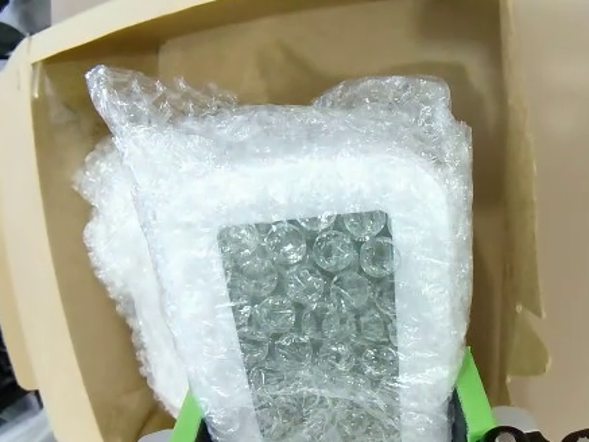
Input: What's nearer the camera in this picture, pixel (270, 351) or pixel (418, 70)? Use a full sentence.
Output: Of pixel (270, 351) and pixel (418, 70), the lower depth value goes to pixel (270, 351).
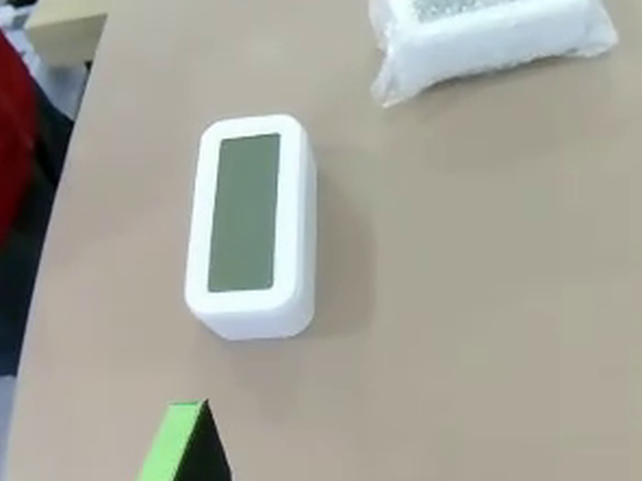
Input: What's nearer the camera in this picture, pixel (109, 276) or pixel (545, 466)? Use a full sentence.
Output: Of pixel (109, 276) and pixel (545, 466), the lower depth value goes to pixel (545, 466).
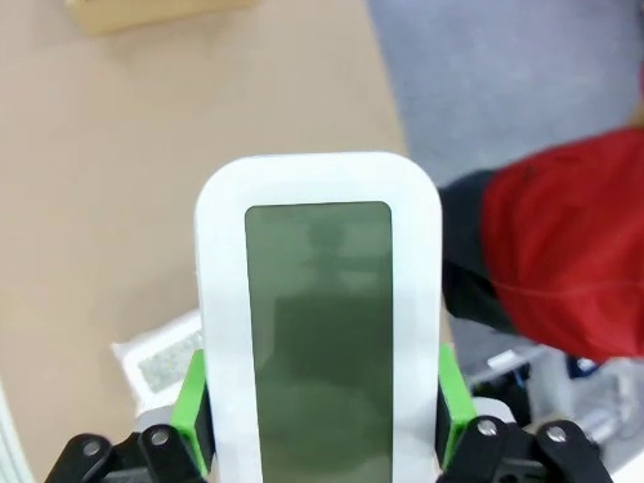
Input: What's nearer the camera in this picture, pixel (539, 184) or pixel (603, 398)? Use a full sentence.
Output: Of pixel (539, 184) and pixel (603, 398), the lower depth value goes to pixel (539, 184).
